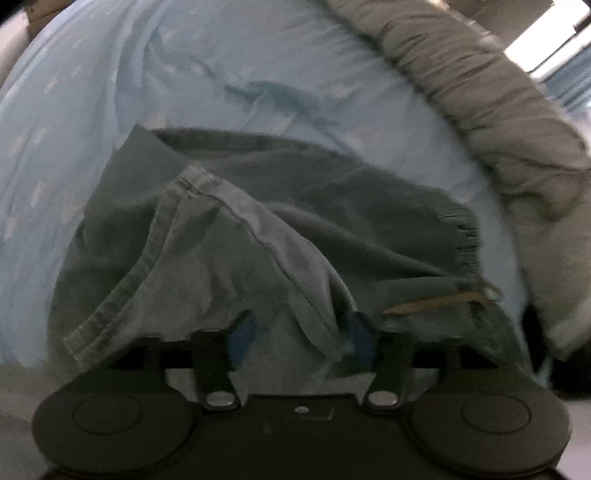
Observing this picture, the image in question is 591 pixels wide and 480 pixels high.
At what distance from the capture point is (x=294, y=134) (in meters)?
0.32

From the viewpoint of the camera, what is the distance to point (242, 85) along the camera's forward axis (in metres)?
0.32

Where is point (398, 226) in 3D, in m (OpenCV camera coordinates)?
(0.104, -0.026, 0.275)

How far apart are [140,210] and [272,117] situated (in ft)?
0.68

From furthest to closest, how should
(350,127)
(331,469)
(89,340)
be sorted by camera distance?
(350,127) > (89,340) > (331,469)

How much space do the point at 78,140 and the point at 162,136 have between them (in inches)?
4.69

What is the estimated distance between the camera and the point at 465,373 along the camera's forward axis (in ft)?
0.20

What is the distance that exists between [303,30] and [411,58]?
0.727 ft

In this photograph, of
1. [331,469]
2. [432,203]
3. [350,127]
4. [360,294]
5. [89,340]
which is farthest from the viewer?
[350,127]

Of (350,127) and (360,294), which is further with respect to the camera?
(350,127)

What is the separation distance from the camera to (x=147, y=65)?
0.28 metres

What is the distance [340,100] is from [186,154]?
24.3cm

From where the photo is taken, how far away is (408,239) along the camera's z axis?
0.900 ft

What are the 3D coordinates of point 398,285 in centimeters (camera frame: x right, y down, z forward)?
(9.6, 3.3, 25.4)

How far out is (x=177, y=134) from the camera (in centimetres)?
25.5

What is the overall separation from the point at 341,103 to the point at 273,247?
1.010 feet

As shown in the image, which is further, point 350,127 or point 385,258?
point 350,127

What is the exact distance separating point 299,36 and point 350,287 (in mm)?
473

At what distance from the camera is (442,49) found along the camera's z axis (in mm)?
355

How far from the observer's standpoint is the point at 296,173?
27.8 centimetres

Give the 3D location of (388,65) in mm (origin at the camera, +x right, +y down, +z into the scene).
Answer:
(181, -383, 449)

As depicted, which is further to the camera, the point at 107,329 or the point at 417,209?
the point at 417,209

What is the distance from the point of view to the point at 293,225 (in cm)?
25.3
